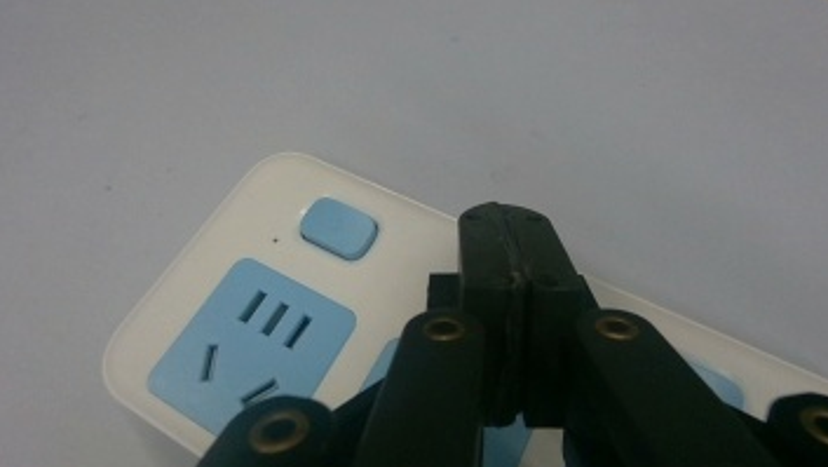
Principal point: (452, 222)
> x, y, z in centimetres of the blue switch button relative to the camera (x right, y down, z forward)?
(-2.7, 0.2, 12.0)
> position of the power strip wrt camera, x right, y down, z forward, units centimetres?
(-4.0, 2.0, 11.2)
